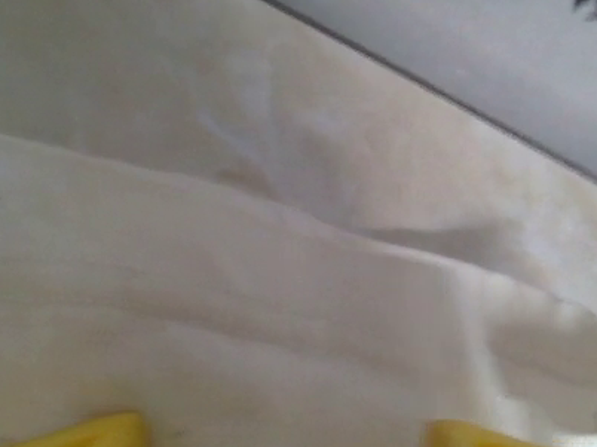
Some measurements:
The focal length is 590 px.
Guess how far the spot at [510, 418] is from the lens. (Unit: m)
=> 0.139m.
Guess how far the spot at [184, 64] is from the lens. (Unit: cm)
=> 11.5cm.
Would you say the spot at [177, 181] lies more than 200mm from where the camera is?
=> No.
